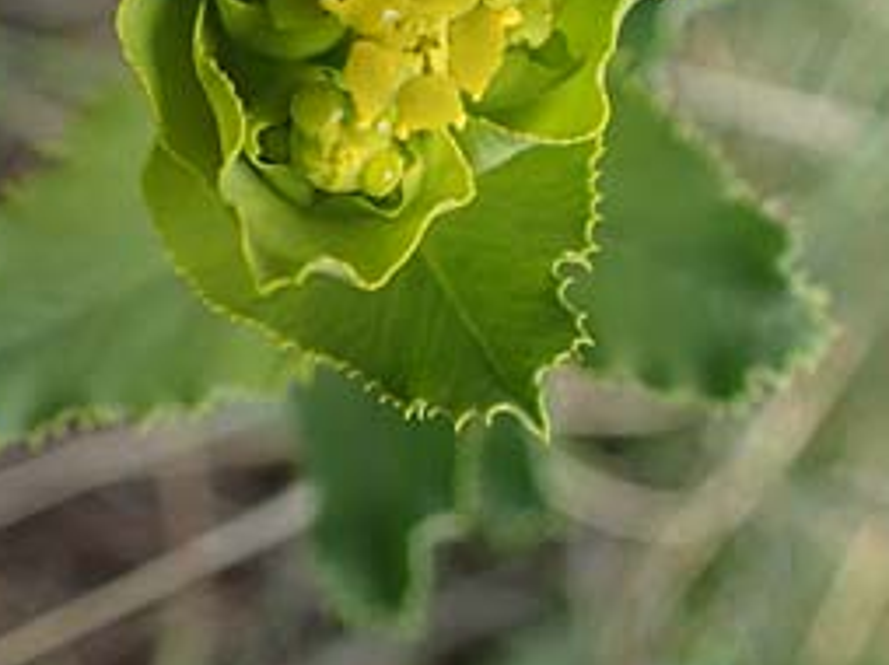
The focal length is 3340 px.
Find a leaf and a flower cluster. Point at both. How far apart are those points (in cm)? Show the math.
Leaf: at (432, 302), depth ≈ 14.6 cm
Flower cluster: at (372, 36), depth ≈ 14.3 cm
Offset in the image plane ≈ 1.2 cm
Depth offset = 14.6 - 14.3 = 0.3 cm
Total distance = √(offset in the image plane² + depth offset²) = √(1.2² + 0.3²) = 1.2 cm
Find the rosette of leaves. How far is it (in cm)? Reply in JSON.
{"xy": [376, 120], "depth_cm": 14.3}
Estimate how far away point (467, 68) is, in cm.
14.3
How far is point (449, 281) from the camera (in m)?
0.146
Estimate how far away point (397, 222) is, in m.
0.146
